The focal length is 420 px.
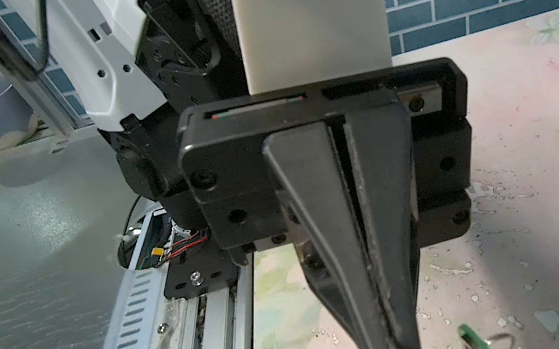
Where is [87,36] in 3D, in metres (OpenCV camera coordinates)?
(-0.128, -0.092, 0.360)

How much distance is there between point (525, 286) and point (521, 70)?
0.34m

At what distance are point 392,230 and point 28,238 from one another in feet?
2.00

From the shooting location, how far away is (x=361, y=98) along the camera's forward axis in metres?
0.13

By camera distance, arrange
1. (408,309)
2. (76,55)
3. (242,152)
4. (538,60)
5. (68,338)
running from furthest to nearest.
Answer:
(538,60) → (68,338) → (76,55) → (242,152) → (408,309)

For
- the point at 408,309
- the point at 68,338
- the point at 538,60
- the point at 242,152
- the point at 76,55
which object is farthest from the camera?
the point at 538,60

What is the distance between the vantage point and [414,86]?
5.24 inches

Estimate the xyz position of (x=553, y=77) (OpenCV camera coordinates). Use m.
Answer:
(0.369, -0.127, 0.494)

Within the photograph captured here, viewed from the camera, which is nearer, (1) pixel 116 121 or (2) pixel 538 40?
(1) pixel 116 121

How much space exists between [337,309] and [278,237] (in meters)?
0.04

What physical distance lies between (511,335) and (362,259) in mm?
273

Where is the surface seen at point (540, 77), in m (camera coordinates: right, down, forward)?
(0.355, -0.128, 0.504)

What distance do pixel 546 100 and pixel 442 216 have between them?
440mm

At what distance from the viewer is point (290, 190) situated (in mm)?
114

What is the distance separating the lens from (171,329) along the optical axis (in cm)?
43.5

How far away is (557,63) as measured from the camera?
1.678ft

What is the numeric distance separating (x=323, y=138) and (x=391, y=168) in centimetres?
2.2

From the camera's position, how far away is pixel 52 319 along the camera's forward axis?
0.50 metres

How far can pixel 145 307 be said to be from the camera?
0.47 m

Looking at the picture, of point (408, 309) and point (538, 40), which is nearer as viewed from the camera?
point (408, 309)

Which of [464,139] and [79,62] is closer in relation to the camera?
[464,139]

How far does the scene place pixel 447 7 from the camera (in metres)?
0.68

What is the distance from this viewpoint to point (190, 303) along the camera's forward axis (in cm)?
45.1
